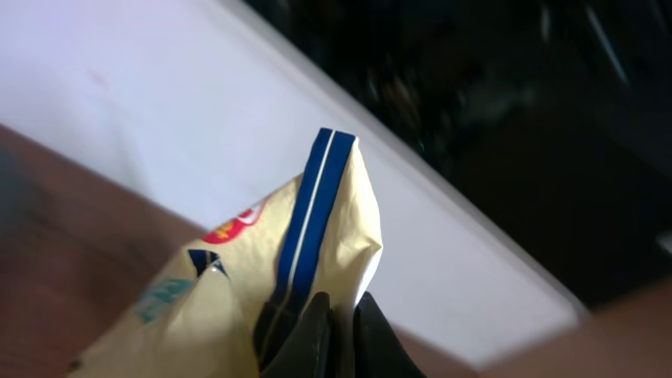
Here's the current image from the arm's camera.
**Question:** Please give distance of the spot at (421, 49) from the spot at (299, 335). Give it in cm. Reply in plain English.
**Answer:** Somewhere around 54.6 cm.

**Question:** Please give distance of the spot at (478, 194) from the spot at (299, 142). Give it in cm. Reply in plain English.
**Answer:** Somewhere around 40.2 cm.

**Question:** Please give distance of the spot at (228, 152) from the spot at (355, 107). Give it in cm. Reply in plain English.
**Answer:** Somewhere around 22.4 cm.

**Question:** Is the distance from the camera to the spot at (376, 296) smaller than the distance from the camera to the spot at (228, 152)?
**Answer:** No

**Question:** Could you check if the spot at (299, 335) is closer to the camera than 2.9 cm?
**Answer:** No

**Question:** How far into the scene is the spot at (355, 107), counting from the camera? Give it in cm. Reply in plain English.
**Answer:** Roughly 54.9 cm from the viewpoint.

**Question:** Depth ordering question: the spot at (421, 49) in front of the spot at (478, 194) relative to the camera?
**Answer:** Yes

